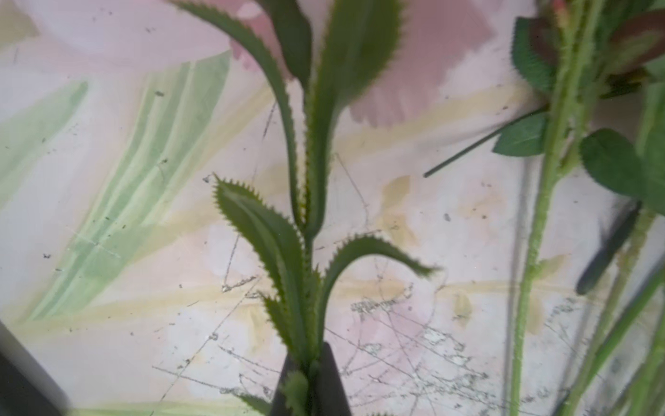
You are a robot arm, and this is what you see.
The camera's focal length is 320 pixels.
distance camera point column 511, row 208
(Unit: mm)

Close to 183mm.

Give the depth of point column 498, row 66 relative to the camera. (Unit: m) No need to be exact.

The camera is 0.16m from point column 498, row 66.

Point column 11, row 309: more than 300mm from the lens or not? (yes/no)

no

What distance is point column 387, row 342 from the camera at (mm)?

Somewhere near 182mm.

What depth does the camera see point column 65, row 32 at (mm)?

Maybe 103mm.

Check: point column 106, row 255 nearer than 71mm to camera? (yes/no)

no

